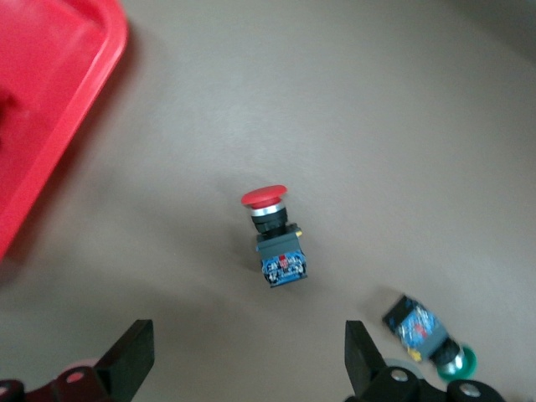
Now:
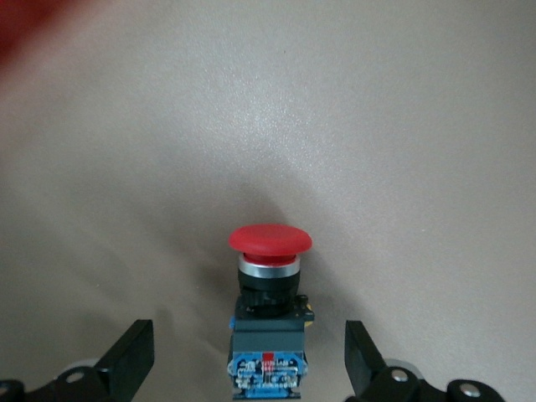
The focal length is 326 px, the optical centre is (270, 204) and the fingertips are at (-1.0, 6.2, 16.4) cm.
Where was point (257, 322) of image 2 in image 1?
[270, 240]
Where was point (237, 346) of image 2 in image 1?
[263, 256]
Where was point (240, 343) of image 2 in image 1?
[265, 254]
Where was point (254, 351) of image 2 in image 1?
[273, 256]
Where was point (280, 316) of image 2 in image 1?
[282, 234]
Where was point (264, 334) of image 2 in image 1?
[276, 246]
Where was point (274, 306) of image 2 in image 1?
[277, 229]
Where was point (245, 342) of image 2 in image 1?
[267, 253]
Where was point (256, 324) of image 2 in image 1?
[270, 241]
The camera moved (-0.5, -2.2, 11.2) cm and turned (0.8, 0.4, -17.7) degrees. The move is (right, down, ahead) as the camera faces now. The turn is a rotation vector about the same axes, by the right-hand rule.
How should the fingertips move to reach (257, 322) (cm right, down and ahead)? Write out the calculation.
Match in image 1: (270, 240)
Lens distortion: small
Without the rotation = (270, 240) rotated by (-0.8, -0.4, 17.7) degrees = (256, 242)
Shift in y = 242 - 322 = -80 px
Pixels from centre = 242 - 204 = 38 px
Depth = (focal length * move down - pixels from centre * move ahead) / shift = (326 * (-2.2) - 38 * 11.2) / (-80) = (-717.2 - 425.6) / (-80) = -1142.8 / (-80) = 14.3 cm
Right of the camera = (x - centre x) * depth / focal length = (257 - 270) * 14.3 / 326 = -0.6 cm
Down from the camera = (y - centre y) * depth / focal length = (322 - 204) * 14.3 / 326 = 5.2 cm
From the fingertips = (right, down, depth) - fingertips = (-0.6, 5.2, 14.3) - (-1.0, 6.2, 16.4) = (0.4, -1.0, -2.1) cm
Is that point where the fingertips would close? maybe
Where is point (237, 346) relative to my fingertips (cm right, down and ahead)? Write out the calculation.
Match in image 1: (263, 256)
Lens distortion: small
Without the rotation = (263, 256) rotated by (-0.8, -0.4, 17.7) degrees = (245, 256)
Shift in y = 256 - 346 = -90 px
Pixels from centre = 256 - 204 = 52 px
Depth = (focal length * move down - pixels from centre * move ahead) / shift = (326 * (-2.2) - 52 * 11.2) / (-90) = (-717.2 - 582.4) / (-90) = -1299.6 / (-90) = 14.4 cm
Right of the camera = (x - centre x) * depth / focal length = (237 - 270) * 14.4 / 326 = -1.5 cm
Down from the camera = (y - centre y) * depth / focal length = (346 - 204) * 14.4 / 326 = 6.3 cm
From the fingertips = (right, down, depth) - fingertips = (-1.5, 6.3, 14.4) - (-1.0, 6.2, 16.4) = (-0.5, 0.1, -2.0) cm
Is that point where the fingertips would close? yes
